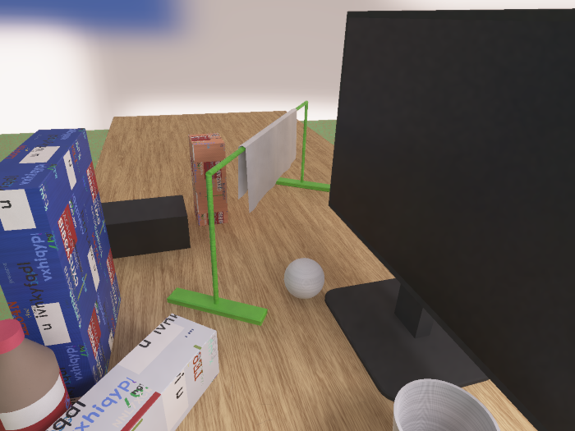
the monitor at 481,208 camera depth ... 396 mm
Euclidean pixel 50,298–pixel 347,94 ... 519 mm
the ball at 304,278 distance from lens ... 598 mm
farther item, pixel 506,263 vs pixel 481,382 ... pixel 481,382
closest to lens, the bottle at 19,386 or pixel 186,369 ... the bottle at 19,386
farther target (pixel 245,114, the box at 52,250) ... pixel 245,114
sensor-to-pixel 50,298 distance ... 368 mm
